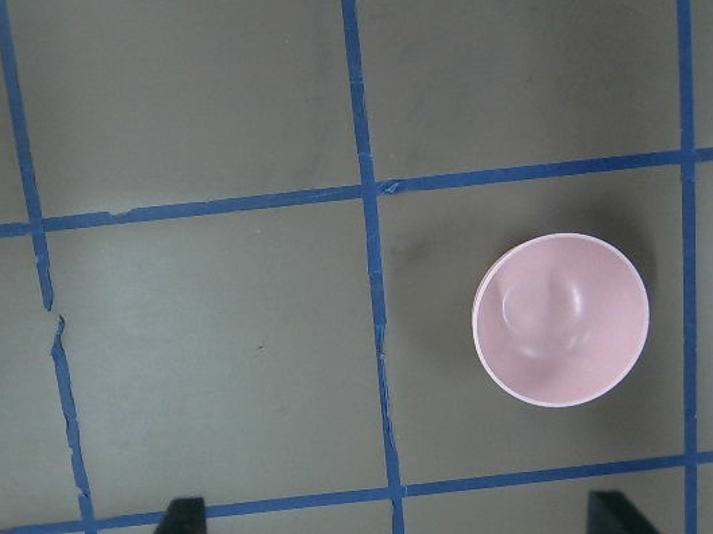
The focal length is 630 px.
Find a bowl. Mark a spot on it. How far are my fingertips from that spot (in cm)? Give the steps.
Where the fingertips would meet: at (392, 509), depth ≈ 16.0 cm
Bowl: at (561, 308), depth ≈ 47.2 cm
Forward = object depth - fingertip depth = 47.2 - 16.0 = 31.2 cm
Right of the fingertips ≈ 15.1 cm
Down from the fingertips ≈ -4.0 cm
Distance = √(forward² + right² + down²) = √(31.2² + 15.1² + (-4.0)²) = 34.9 cm
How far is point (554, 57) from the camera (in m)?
0.445
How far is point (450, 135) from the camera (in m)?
0.452
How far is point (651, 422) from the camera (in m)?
0.492
